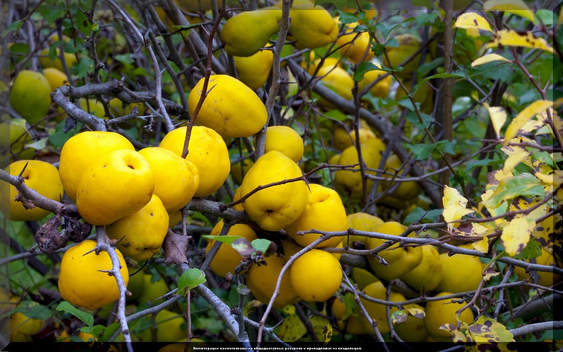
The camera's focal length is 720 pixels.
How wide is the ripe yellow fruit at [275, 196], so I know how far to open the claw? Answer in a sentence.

The width of the ripe yellow fruit at [275, 196] is 4.7cm.

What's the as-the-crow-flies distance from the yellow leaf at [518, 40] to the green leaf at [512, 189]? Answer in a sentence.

The distance from the yellow leaf at [518, 40] to the green leaf at [512, 189] is 8.1cm.

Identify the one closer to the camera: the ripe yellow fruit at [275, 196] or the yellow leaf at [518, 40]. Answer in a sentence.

In the comparison between the ripe yellow fruit at [275, 196] and the yellow leaf at [518, 40], the closer to the camera is the yellow leaf.

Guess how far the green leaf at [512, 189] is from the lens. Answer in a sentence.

From the lens, the green leaf at [512, 189] is about 39.6cm away.

